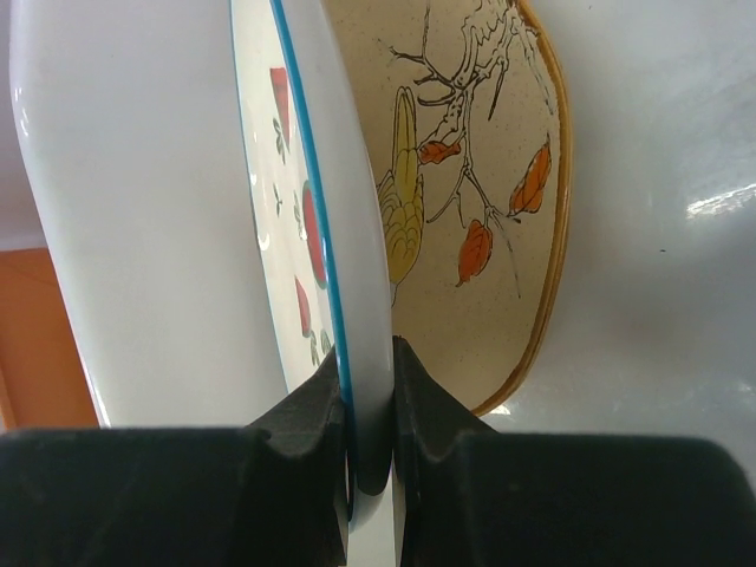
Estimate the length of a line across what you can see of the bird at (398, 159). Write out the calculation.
Real size ~ 5.3 cm
Endpoints: (396, 95), (404, 278)
Size in the image = sqrt((404 - 396)**2 + (278 - 95)**2) = 183 px
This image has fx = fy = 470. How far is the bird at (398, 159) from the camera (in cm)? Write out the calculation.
Distance from the camera = focal length * real size / size in the image = 470 * 5.3 / 183 = 13.6 cm
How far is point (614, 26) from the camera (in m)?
0.14
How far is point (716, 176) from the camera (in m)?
0.13
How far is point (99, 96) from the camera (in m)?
0.24
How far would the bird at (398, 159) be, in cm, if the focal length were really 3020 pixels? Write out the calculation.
Distance from the camera = focal length * real size / size in the image = 3020 * 5.3 / 183 = 87.5 cm
